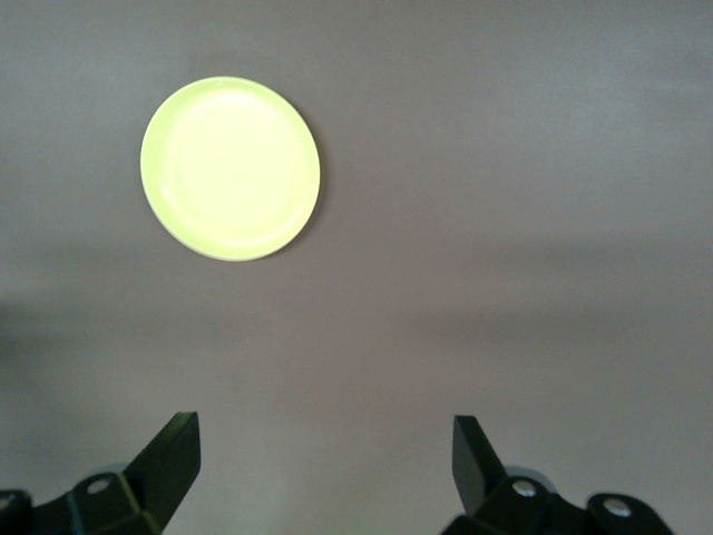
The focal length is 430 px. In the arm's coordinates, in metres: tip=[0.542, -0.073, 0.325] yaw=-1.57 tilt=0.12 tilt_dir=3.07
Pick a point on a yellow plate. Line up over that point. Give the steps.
Yellow plate: pixel (231, 158)
Spot straight below the gripper: (348, 254)
Error right in the picture ≈ -0.122 m
Error up in the picture ≈ 0.107 m
Picture right, in the arm's axes = (cos(yaw), sin(yaw)) = (cos(-1.57), sin(-1.57)) = (0.001, -1.000)
Picture up, in the arm's axes = (-sin(yaw), cos(yaw)) = (1.000, 0.001)
Move = error right × picture right + error up × picture up = -0.122 × (0.001, -1.000) + 0.107 × (1.000, 0.001) = (0.107, 0.122) m
Goal = tip + move = (0.542, -0.073) + (0.107, 0.122) = (0.649, 0.049) m
Length of the move = √(0.107² + 0.122²) = 0.162 m
Lined up already (within 0.02 m)? 0.162 ≥ 0.02, so no
